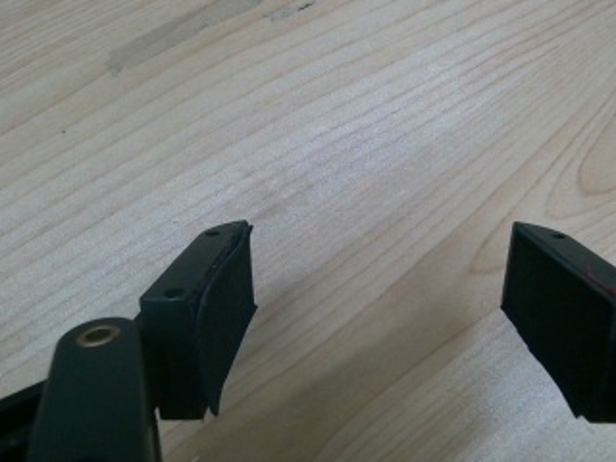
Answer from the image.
Question: What's the depth to the surface at 12,126 (centimeters)? A rough figure will do. Say it as you would aloud.
Answer: Thirteen centimetres

Question: What's the distance from my viewpoint to the surface at 312,255 (centimeters)? A rough figure will do. Say it as you would aloud.
Answer: Twelve centimetres

Question: Now find how far the surface at 532,283 is from the surface at 503,328. Measure in centimeters. A rough figure will do. Say it as you would aloud.
Answer: Three centimetres

Question: Which one is closer up, the surface at 503,328 or the surface at 154,351?
Answer: The surface at 154,351

Question: How far from the camera would you say the surface at 532,283 is (centimeters)? A rough figure will do. Say it as you would aloud.
Answer: Eight centimetres

Question: What's the distance from my viewpoint to the surface at 320,185 (centimeters)? A rough figure will do. Say it as you would aloud.
Answer: Thirteen centimetres

